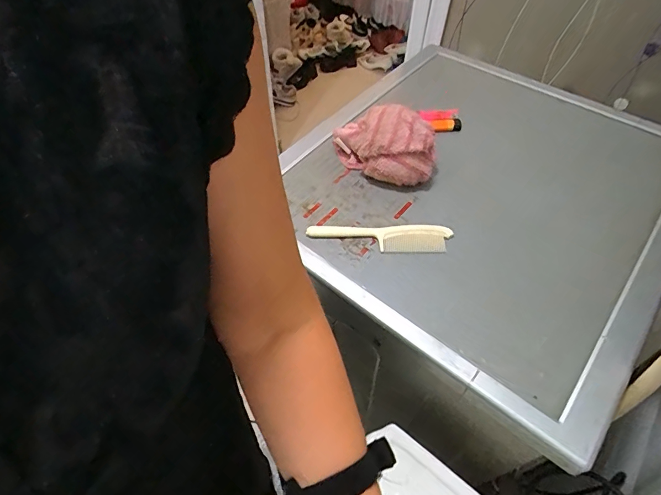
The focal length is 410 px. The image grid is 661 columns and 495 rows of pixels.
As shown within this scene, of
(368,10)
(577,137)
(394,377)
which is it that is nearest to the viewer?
(394,377)

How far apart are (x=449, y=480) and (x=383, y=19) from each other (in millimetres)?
2428

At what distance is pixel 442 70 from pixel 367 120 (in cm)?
39.0

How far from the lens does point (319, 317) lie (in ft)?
1.056

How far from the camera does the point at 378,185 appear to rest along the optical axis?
0.615 m

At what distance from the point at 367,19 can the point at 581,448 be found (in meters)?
2.482

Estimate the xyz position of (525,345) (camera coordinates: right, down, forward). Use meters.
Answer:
(0.226, 0.113, 0.469)

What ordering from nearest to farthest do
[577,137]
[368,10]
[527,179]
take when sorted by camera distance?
[577,137] < [527,179] < [368,10]

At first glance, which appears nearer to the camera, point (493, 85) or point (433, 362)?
point (433, 362)

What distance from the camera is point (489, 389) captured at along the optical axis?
436 millimetres

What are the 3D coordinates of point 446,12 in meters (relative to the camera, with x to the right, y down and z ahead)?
(0.282, -0.568, 0.982)

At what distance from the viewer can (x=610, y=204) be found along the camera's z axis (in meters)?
0.898

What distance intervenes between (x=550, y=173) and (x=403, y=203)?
46.5cm

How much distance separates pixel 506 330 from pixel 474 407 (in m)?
0.101

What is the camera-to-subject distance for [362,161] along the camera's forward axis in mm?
617

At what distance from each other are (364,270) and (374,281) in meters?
0.020

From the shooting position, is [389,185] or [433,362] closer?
[433,362]

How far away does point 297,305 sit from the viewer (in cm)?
29.6

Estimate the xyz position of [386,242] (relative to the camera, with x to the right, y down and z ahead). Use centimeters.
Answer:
(7.6, -0.6, 55.5)

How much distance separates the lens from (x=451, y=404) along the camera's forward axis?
49.2cm

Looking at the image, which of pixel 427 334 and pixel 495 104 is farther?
pixel 495 104

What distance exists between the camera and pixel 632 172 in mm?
778

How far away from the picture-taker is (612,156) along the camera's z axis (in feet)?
2.536
